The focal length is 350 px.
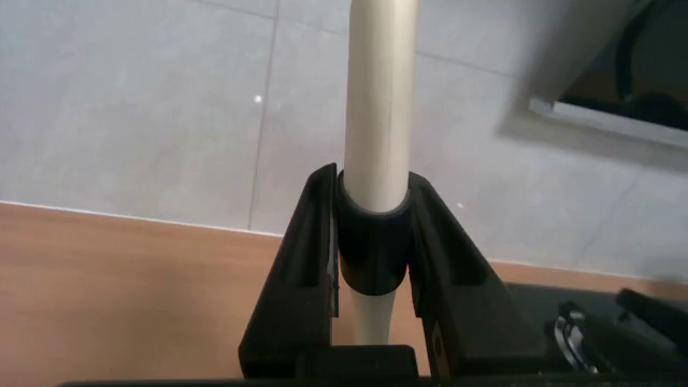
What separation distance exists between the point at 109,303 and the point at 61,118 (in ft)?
0.993

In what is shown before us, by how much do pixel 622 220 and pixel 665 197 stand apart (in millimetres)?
106

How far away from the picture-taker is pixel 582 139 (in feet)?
2.314

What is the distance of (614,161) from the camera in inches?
30.09

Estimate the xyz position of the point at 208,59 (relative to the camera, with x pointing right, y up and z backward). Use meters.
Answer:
(-0.205, 0.209, -0.530)

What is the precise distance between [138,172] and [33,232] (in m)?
0.175

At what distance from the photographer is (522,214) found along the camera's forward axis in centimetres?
81.7

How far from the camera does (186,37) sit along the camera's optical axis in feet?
1.669

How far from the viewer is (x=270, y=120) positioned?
0.597m

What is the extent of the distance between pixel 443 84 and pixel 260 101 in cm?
31.4

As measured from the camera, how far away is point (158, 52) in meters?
0.514

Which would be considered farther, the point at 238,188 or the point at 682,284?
the point at 682,284

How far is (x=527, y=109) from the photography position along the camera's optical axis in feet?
2.161

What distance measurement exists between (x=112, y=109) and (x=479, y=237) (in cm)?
78.6

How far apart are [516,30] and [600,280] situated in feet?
2.584

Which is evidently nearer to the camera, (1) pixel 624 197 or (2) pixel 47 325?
(2) pixel 47 325

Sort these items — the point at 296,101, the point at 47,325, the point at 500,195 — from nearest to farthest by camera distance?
the point at 47,325 → the point at 296,101 → the point at 500,195

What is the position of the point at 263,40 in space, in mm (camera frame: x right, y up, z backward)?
(-119, 237, -527)

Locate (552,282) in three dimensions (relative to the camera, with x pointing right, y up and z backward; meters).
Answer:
(0.546, -0.222, -0.908)

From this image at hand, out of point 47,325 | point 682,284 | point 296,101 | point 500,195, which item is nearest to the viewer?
point 47,325

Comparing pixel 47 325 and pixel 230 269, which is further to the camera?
pixel 230 269

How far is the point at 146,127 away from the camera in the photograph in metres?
0.573

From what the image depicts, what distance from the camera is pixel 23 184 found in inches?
23.67
